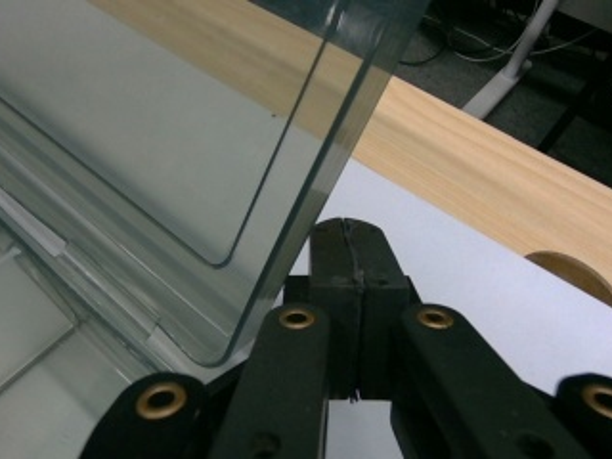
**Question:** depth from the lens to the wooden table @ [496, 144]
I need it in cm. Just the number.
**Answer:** 23.0

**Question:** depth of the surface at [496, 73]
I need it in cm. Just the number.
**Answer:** 140.3

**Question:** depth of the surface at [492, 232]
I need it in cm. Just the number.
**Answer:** 19.4

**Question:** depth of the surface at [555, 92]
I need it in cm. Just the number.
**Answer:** 138.7

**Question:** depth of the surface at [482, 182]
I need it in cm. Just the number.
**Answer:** 21.2

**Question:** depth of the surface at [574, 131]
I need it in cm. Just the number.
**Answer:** 129.5

